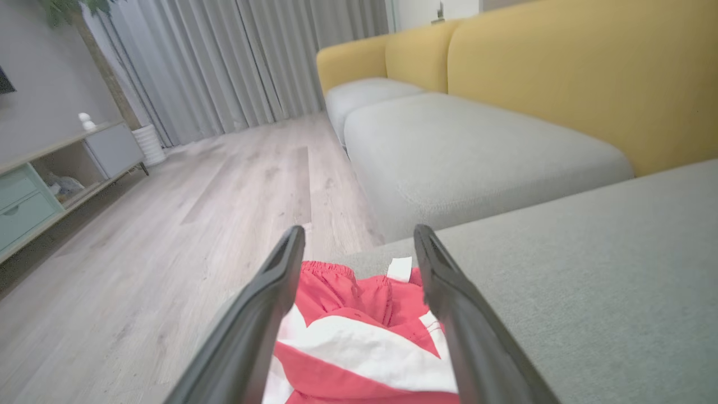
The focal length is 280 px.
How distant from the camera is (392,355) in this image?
0.628 feet

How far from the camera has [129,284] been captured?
112.1 cm

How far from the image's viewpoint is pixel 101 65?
2.279 meters

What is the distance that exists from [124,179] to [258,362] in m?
3.296

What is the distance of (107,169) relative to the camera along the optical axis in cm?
196.2

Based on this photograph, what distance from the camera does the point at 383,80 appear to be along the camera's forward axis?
7.133ft

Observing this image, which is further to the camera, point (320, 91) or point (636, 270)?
point (320, 91)

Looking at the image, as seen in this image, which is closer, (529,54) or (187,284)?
(529,54)

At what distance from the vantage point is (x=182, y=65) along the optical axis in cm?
297.2

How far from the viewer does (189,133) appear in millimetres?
3315

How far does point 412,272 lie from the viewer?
318 mm

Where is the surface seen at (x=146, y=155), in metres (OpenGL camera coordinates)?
(-2.079, 0.575, -2.607)

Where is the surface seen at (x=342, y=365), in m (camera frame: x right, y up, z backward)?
(-0.012, -0.107, -0.193)

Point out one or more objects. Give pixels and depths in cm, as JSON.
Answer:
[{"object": "garment", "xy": [364, 336], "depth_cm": 19.9}]

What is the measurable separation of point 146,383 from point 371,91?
1.820 m

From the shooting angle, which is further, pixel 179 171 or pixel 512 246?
pixel 179 171

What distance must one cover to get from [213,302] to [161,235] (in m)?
0.753

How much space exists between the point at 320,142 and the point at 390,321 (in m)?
2.170
